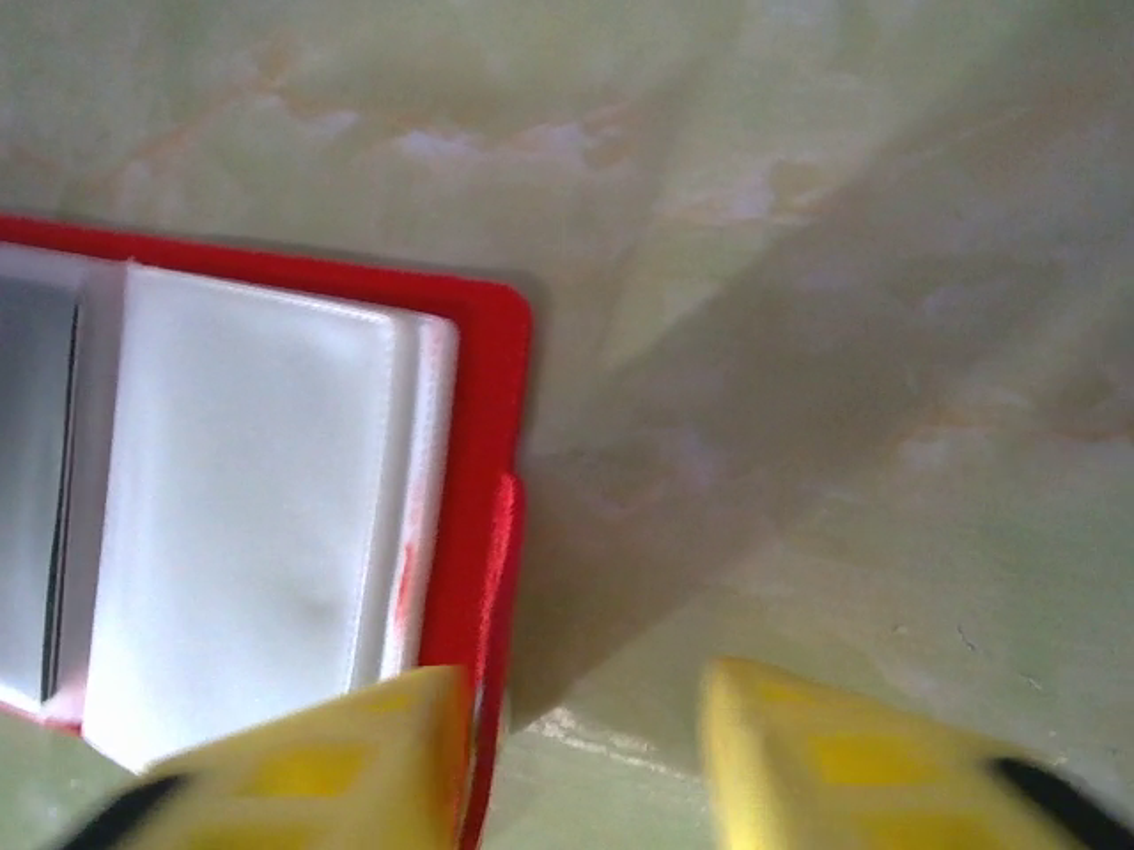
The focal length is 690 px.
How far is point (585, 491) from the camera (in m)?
0.112
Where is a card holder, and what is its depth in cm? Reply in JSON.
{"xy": [280, 417], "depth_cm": 12.3}
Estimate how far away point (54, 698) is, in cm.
14.5
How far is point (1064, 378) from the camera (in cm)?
9.0
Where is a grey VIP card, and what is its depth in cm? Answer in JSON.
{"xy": [38, 310], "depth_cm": 13.6}
